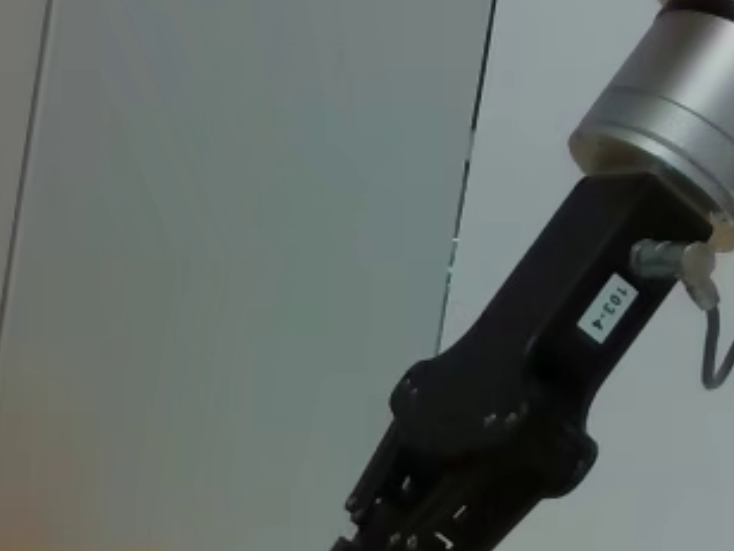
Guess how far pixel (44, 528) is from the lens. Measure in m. Approximately 0.609 meters.
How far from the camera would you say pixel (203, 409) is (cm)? Approximately 70.9 centimeters.
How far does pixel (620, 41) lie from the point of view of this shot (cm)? Approximately 91.5 centimeters.
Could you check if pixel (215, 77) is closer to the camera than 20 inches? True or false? False.
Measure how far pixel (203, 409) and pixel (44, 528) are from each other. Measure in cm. Approximately 12.3 centimeters.
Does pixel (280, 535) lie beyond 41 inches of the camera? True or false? False.
